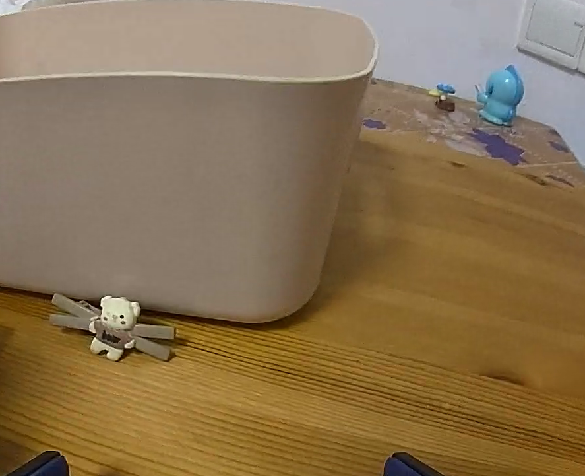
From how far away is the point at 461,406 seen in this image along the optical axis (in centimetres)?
20.0

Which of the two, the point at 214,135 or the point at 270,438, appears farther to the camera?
the point at 270,438

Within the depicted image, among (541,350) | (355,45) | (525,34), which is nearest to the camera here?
(541,350)

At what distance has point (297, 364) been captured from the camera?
0.689ft

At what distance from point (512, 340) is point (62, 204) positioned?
8.84 inches

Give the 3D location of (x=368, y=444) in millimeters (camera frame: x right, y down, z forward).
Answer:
(31, 79, 179)

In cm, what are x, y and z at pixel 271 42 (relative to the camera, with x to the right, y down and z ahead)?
(-1.1, -13.7, 32.4)

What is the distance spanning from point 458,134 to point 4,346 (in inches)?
17.45

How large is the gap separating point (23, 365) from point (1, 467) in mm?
53

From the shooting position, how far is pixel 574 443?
0.616 feet

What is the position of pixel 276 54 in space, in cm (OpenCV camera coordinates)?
(-0.8, -12.9, 32.7)

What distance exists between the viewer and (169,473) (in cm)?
15.9

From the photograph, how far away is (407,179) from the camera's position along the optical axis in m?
0.37

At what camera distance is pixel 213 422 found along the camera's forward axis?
180 millimetres

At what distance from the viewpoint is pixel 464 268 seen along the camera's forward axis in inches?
11.24

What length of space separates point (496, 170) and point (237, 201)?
0.33 m

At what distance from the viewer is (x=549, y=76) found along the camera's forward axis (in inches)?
22.02

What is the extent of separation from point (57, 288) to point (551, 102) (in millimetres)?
621

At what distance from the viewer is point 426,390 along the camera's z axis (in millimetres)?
206

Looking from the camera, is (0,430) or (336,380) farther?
(336,380)

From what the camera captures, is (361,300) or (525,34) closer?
(361,300)

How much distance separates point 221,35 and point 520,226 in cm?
25.2

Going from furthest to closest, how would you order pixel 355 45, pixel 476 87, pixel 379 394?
pixel 476 87 > pixel 355 45 > pixel 379 394
